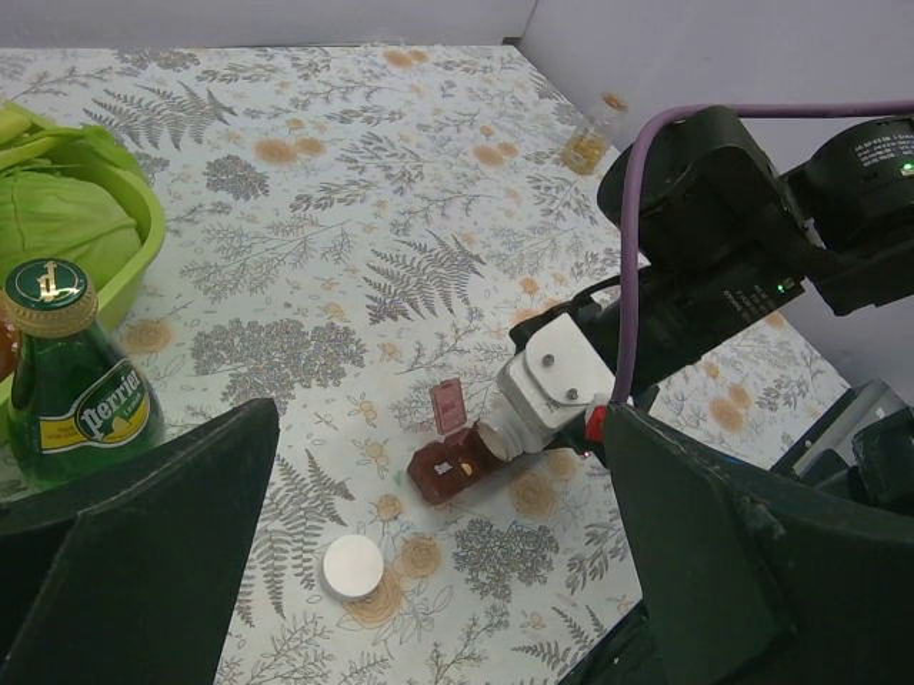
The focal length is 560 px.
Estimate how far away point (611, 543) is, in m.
0.436
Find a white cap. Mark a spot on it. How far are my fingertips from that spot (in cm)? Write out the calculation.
Where the fingertips would meet: at (440, 415), depth ≈ 14.9 cm
White cap: at (353, 562), depth ≈ 35.1 cm
Ahead = object depth - fingertip depth = 35.1 - 14.9 = 20.2 cm
Right of the fingertips ≈ -5.7 cm
Down from the fingertips ≈ 11.7 cm
Distance = √(ahead² + right² + down²) = √(20.2² + (-5.7)² + 11.7²) = 24.0 cm
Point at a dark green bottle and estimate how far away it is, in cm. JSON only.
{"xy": [83, 407], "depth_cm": 23.6}
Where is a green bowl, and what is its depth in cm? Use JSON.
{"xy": [134, 196], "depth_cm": 37.5}
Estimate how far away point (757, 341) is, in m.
0.664
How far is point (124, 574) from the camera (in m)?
0.081
